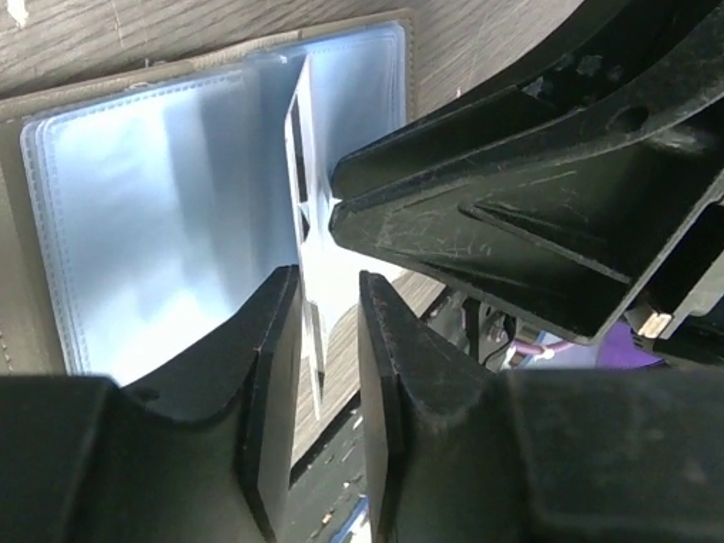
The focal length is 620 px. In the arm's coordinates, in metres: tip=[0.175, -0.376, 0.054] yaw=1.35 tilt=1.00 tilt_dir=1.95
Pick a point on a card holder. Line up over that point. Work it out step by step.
Card holder: pixel (171, 204)
Where the gripper would land: (227, 246)
Error right in the image: about -0.016 m
Error up in the image: about 0.017 m
Image right, in the arm's axes = (cos(yaw), sin(yaw)) = (cos(1.35), sin(1.35)) = (0.219, 0.976)
Image up, in the arm's axes = (-sin(yaw), cos(yaw)) = (-0.976, 0.219)
Move = error right * image right + error up * image up = -0.016 * (0.219, 0.976) + 0.017 * (-0.976, 0.219) = (-0.020, -0.012) m
Target = tip + move = (0.175, -0.376) + (-0.020, -0.012) = (0.155, -0.388) m
Length of the move = sqrt((-0.020)^2 + (-0.012)^2) = 0.023 m
Lined up before the move (within 0.02 m)? 0.023 >= 0.02, so no
